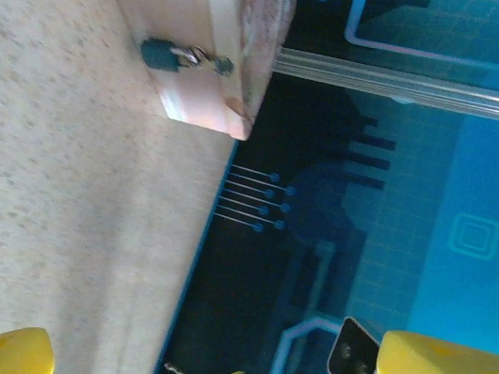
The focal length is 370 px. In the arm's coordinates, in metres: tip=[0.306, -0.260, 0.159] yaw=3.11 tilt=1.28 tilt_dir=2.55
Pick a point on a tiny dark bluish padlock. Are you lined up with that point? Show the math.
Tiny dark bluish padlock: at (160, 54)
Where the gripper would land, going straight down: left of the picture
Offset right in the picture ≈ 0.194 m
Offset up in the picture ≈ -0.066 m
Picture right, in the arm's axes = (cos(yaw), sin(yaw)) = (cos(3.11), sin(3.11)) = (-1.000, 0.032)
Picture up, in the arm's axes = (-sin(yaw), cos(yaw)) = (-0.032, -1.000)
Move = offset right * picture right + offset up * picture up = 0.194 * (-1.000, 0.032) + (-0.066) * (-0.032, -1.000) = (-0.192, 0.072) m
New position = tip + move = (0.306, -0.260) + (-0.192, 0.072) = (0.114, -0.188) m
Length of the move = sqrt((-0.192)^2 + 0.072^2) = 0.205 m
Lined up (within 0.02 m)? 0.205 >= 0.02, so no
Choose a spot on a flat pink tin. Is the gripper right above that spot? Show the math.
Flat pink tin: at (201, 96)
Where the gripper would land, going straight down: left of the picture
Offset right in the picture ≈ 0.217 m
Offset up in the picture ≈ -0.116 m
Picture right, in the arm's axes = (cos(yaw), sin(yaw)) = (cos(3.11), sin(3.11)) = (-1.000, 0.032)
Picture up, in the arm's axes = (-sin(yaw), cos(yaw)) = (-0.032, -1.000)
Move = offset right * picture right + offset up * picture up = 0.217 * (-1.000, 0.032) + (-0.116) * (-0.032, -1.000) = (-0.213, 0.123) m
New position = tip + move = (0.306, -0.260) + (-0.213, 0.123) = (0.093, -0.137) m
Length of the move = sqrt((-0.213)^2 + 0.123^2) = 0.246 m
Lined up (within 0.02 m)? 0.246 >= 0.02, so no
